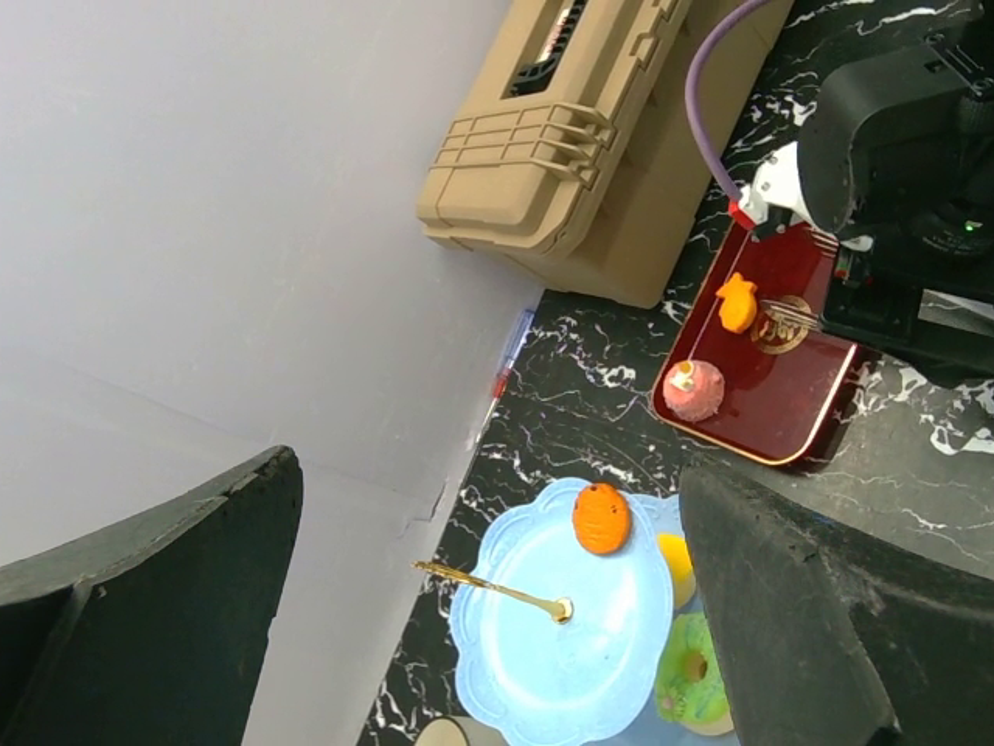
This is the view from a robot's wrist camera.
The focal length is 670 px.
What is the depth gap between the gripper fingertips and the green donut at (691, 700), along the approach direction only?
1: 0.9in 2: 0.5in
1: 0.9in
The green donut at (691, 700), relative to the gripper: left side or right side?
1: right 2: left
1: right
